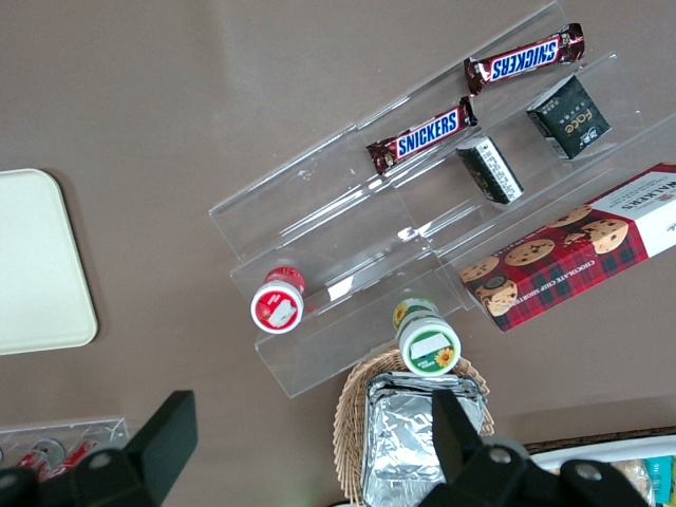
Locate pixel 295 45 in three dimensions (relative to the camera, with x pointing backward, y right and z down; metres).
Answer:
(-0.519, -0.061, -0.252)

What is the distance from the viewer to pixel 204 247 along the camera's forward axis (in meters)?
0.57

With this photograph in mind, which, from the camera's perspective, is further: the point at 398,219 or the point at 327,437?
the point at 327,437

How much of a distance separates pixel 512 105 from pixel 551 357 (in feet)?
1.20

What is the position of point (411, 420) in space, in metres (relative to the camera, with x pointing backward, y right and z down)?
(-0.553, 0.088, 0.225)

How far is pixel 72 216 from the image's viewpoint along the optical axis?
1.842ft

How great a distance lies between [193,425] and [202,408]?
56.8 cm

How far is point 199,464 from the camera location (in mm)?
671

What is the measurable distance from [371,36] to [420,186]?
19.6 cm

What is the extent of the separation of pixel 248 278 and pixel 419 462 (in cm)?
33.3

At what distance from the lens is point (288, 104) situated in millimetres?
534

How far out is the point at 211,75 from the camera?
525mm

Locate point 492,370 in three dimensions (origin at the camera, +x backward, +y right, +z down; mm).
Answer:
(-624, 220, 178)

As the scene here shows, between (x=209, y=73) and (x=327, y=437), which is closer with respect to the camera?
(x=209, y=73)

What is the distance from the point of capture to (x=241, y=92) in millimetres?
530

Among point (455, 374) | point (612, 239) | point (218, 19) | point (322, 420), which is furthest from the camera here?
point (322, 420)

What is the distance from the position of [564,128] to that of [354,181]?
246 millimetres

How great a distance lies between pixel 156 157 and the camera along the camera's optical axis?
0.54 metres

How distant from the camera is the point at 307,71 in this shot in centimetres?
52.6

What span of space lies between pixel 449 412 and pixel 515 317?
29.1 cm

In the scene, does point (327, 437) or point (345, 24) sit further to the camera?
point (327, 437)

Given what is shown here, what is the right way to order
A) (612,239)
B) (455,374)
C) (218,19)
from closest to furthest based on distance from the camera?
1. (612,239)
2. (218,19)
3. (455,374)

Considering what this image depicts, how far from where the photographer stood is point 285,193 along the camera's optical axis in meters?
0.56
